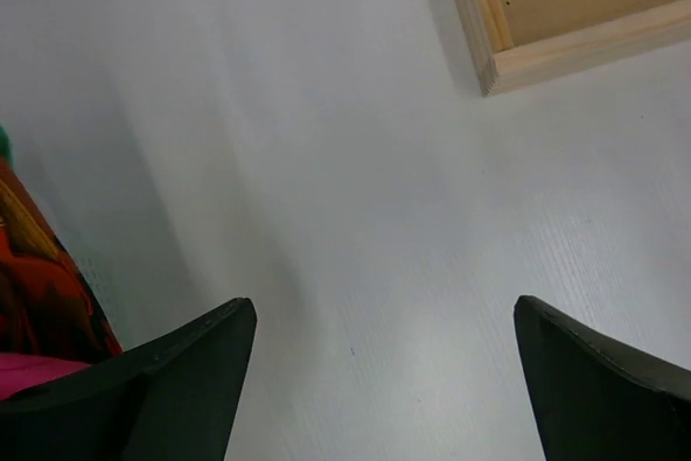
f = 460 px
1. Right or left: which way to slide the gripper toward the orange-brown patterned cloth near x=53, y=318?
left
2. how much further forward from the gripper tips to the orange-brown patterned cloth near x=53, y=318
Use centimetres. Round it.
5
